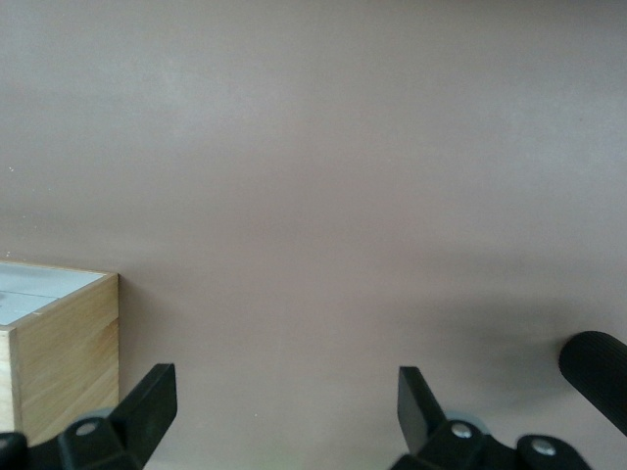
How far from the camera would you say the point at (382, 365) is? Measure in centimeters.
The point at (382, 365) sits about 60.4 centimeters away.
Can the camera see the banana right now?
Nope
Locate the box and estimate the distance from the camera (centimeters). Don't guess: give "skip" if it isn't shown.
(64, 356), 48.9 centimeters
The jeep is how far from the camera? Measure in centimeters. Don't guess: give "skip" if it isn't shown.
skip
